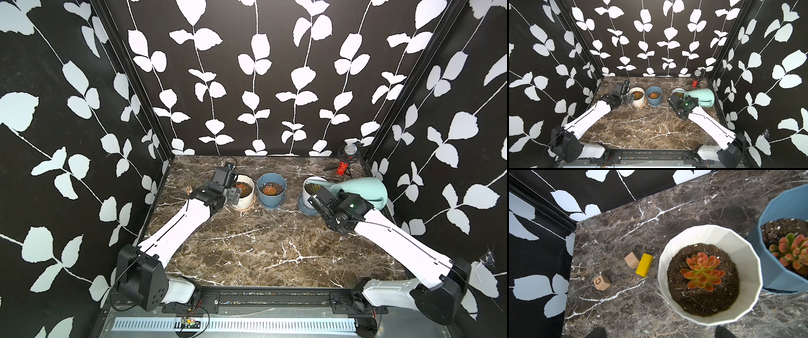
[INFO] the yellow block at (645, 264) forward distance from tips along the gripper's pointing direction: 221 mm
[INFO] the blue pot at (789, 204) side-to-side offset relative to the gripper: right: 206 mm
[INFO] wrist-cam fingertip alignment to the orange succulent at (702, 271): right: 67 mm and up: 2 mm
